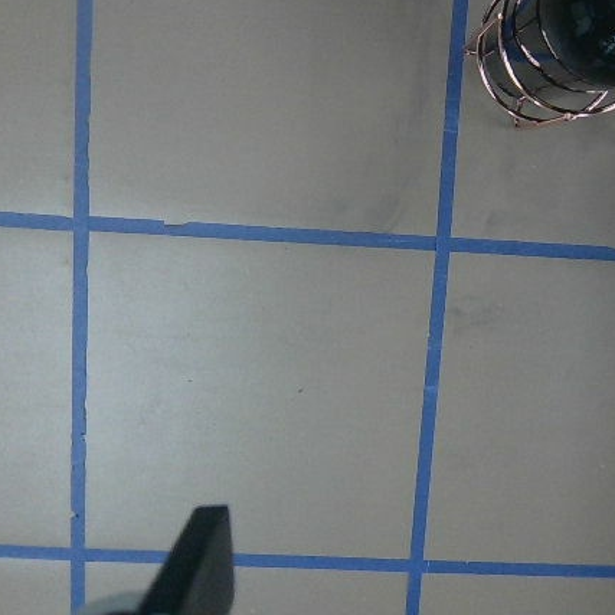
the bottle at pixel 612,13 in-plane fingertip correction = right by 3.1 inches; up by 5.9 inches
